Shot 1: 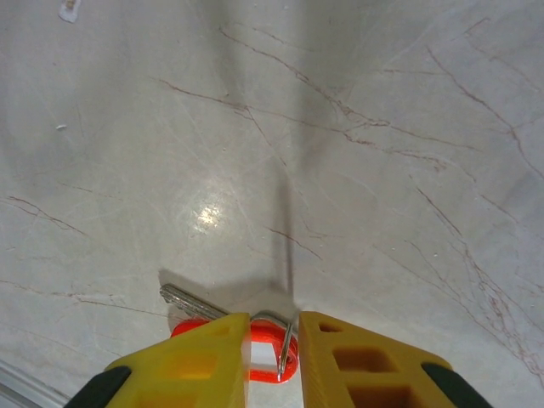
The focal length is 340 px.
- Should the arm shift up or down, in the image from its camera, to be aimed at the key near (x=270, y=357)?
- Down
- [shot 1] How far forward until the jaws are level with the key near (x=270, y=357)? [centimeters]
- 1.5 cm
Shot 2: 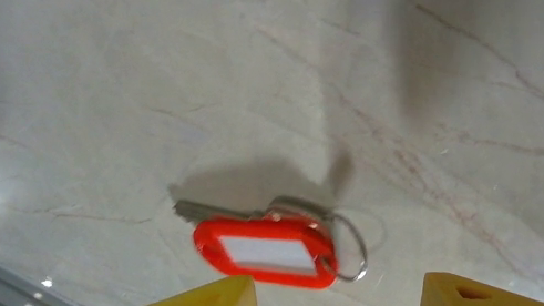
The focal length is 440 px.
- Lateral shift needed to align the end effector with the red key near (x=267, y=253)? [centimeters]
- Left 1.9 cm
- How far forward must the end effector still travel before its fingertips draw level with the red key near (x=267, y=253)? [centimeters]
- 2.5 cm
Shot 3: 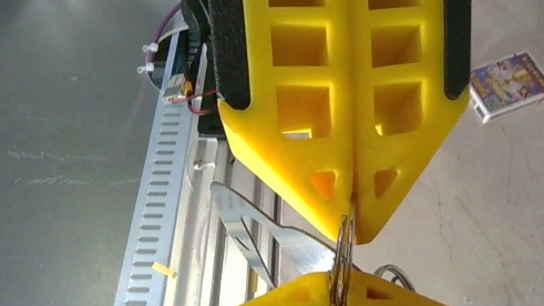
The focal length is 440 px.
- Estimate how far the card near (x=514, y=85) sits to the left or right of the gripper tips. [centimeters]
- Right 19.3 cm
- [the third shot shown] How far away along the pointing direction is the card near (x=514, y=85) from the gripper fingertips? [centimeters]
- 37.2 cm
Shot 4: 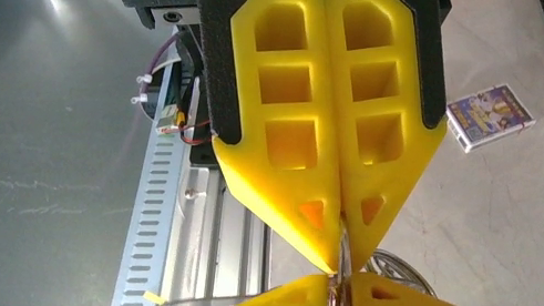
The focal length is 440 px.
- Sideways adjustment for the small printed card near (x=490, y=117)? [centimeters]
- Right 17.5 cm
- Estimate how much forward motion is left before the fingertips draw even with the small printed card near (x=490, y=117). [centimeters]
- 37.7 cm
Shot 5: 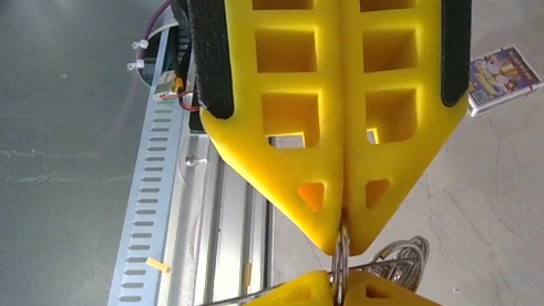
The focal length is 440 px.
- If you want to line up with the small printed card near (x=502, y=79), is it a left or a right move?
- Right
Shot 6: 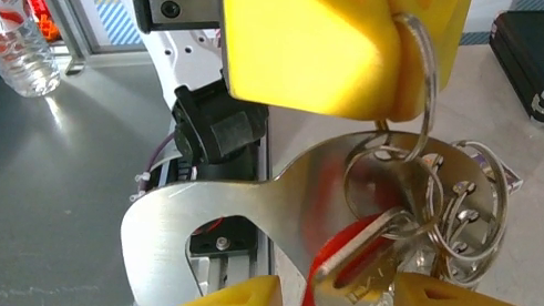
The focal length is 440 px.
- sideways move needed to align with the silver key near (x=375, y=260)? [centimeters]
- Right 0.8 cm
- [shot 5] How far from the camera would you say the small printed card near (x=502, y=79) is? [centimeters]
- 47.1 cm
